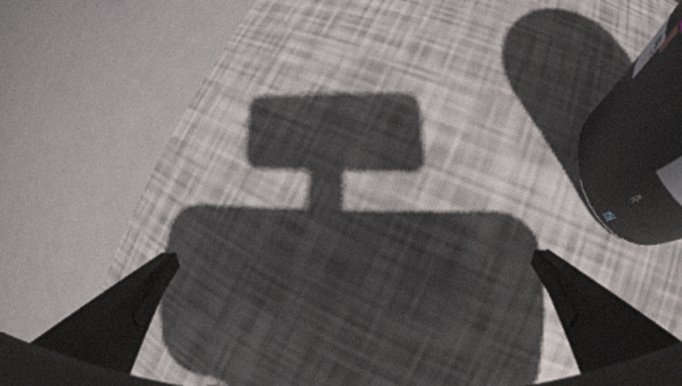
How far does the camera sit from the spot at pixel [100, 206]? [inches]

about 41.7 in

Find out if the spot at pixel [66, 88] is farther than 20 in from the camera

yep

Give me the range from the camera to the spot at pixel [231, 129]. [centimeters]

about 16.8 cm

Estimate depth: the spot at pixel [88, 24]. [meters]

about 1.331 m

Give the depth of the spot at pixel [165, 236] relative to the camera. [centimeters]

about 16.3 cm

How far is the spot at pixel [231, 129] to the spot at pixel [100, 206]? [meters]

about 1.157 m

